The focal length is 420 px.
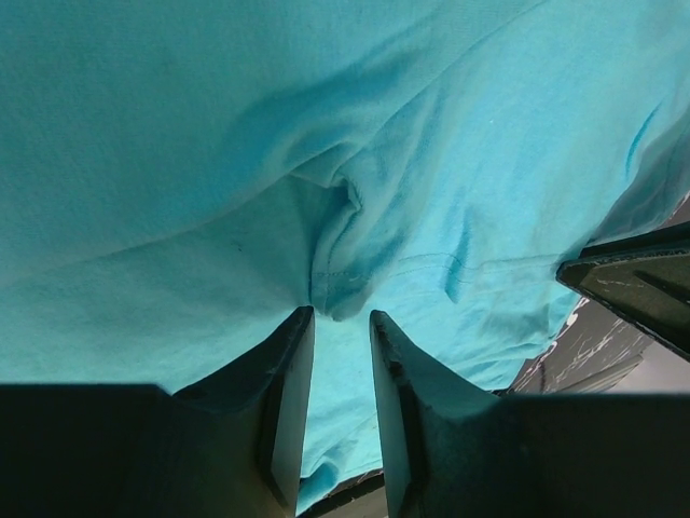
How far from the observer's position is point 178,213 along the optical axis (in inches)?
4.06

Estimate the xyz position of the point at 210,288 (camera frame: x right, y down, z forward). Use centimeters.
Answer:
(-4.2, 0.8, 12.8)

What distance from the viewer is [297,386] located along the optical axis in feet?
0.33

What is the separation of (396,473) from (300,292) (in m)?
0.08

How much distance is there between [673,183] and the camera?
0.778 feet

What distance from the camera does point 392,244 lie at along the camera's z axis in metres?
0.15

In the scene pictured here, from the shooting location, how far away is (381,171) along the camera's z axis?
12.3cm

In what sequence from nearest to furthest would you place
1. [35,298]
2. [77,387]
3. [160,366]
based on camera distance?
[77,387]
[35,298]
[160,366]

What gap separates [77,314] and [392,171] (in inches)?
3.79

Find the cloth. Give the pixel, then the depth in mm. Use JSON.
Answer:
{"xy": [216, 162], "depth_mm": 99}

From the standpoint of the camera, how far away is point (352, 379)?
0.709 ft

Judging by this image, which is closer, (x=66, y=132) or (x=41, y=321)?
(x=66, y=132)

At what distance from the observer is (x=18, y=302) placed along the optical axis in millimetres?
101

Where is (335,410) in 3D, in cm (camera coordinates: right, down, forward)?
(-0.6, 8.1, 23.2)

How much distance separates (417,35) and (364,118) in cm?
2.3

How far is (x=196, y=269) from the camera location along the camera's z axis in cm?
12.1

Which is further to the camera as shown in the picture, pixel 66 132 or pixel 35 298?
pixel 35 298

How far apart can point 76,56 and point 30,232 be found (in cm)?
4.0
